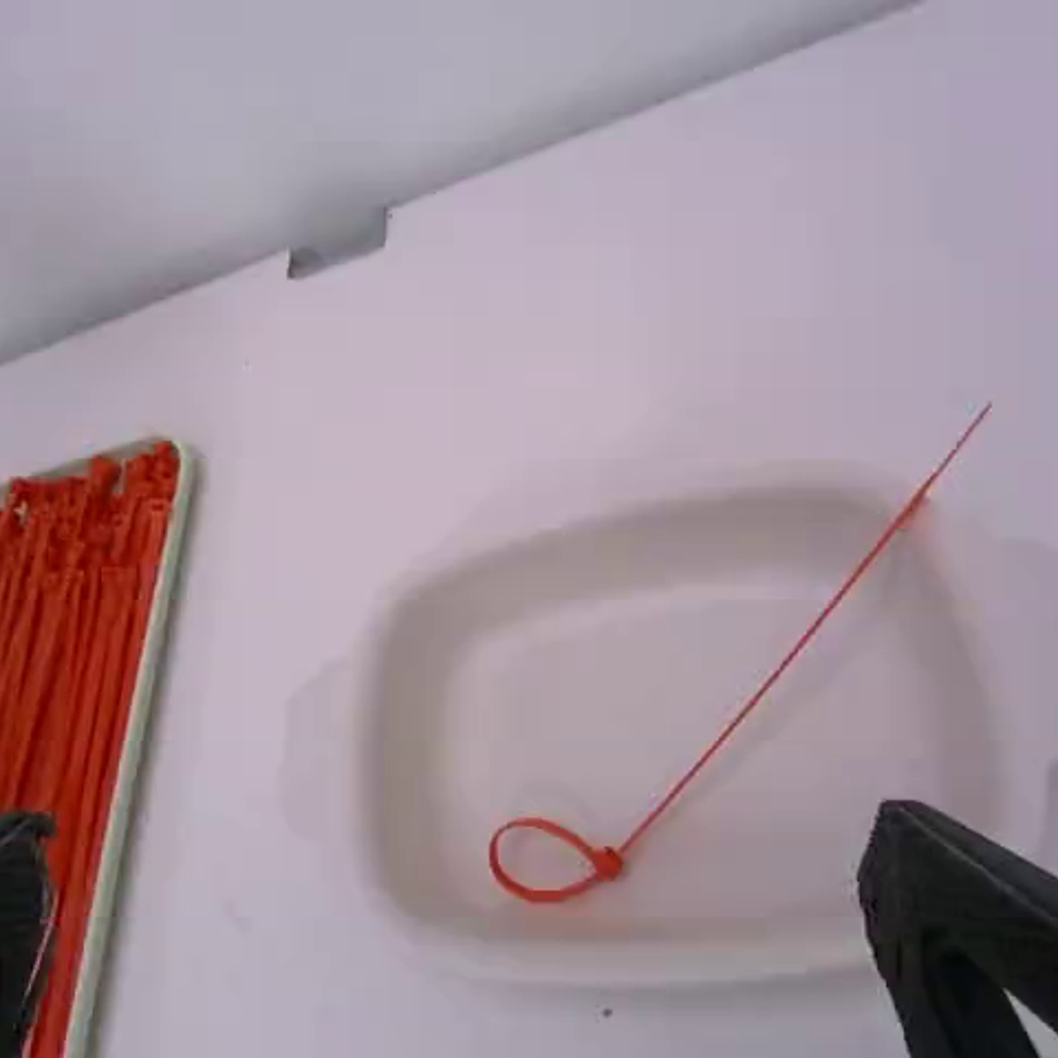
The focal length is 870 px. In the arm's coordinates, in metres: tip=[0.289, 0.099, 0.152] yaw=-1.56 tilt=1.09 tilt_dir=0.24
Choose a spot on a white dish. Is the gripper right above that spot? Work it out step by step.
White dish: at (719, 937)
Where the gripper would land: (736, 1005)
Error right in the picture ≈ 0.001 m
Error up in the picture ≈ 0.014 m
Picture right, in the arm's axes = (cos(yaw), sin(yaw)) = (cos(-1.56), sin(-1.56)) = (0.011, -1.000)
Picture up, in the arm's axes = (-sin(yaw), cos(yaw)) = (1.000, 0.011)
Move = error right · picture right + error up · picture up = 0.001 · (0.011, -1.000) + 0.014 · (1.000, 0.011) = (0.014, -0.001) m
Target = tip + move = (0.289, 0.099) + (0.014, -0.001) = (0.303, 0.098) m
Length of the move = √(0.014² + (-0.001)²) = 0.014 m
Lined up (within 0.02 m)? 0.014 < 0.02, so yes
